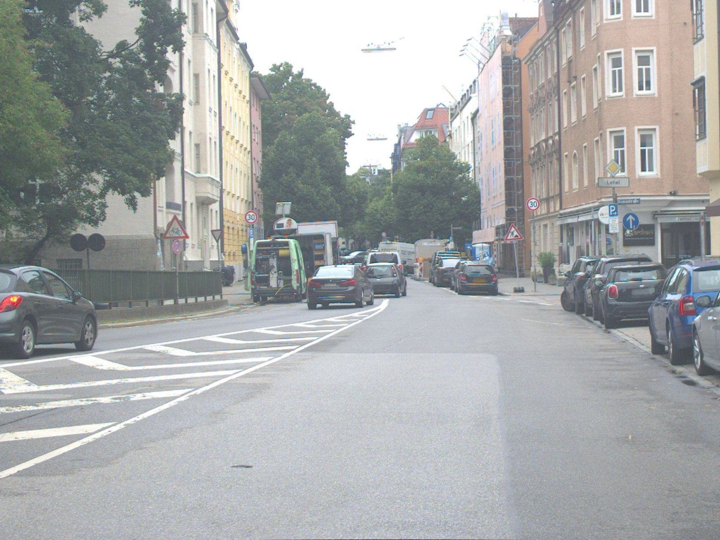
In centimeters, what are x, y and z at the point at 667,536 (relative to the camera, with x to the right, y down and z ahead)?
(174, 149, 870)

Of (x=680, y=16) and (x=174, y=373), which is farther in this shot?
(x=680, y=16)

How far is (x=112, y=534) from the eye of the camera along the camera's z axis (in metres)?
8.51

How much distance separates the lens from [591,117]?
7969 cm

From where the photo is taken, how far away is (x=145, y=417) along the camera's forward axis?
14.8m

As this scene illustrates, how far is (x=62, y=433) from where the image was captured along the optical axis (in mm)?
13508

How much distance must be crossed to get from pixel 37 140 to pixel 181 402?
1995 cm

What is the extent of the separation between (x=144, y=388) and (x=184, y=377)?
5.58 feet

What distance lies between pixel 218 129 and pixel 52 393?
202ft

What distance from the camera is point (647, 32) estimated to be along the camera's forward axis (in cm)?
6550

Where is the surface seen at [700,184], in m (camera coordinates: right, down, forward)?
(14.62, -3.66, 65.92)

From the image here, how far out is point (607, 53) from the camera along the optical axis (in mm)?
72306

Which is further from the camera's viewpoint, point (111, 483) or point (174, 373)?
point (174, 373)

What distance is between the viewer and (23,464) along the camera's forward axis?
11.5m

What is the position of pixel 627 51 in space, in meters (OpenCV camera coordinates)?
(11.52, -9.31, 66.13)

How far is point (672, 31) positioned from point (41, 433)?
5562 centimetres

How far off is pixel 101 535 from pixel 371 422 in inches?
248

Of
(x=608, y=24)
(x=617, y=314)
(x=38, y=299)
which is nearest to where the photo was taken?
(x=38, y=299)

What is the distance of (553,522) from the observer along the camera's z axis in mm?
9083

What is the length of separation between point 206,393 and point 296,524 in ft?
29.0

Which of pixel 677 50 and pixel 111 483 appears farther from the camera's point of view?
pixel 677 50

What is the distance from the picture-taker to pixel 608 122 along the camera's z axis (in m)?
72.2

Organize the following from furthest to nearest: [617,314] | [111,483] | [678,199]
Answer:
1. [678,199]
2. [617,314]
3. [111,483]
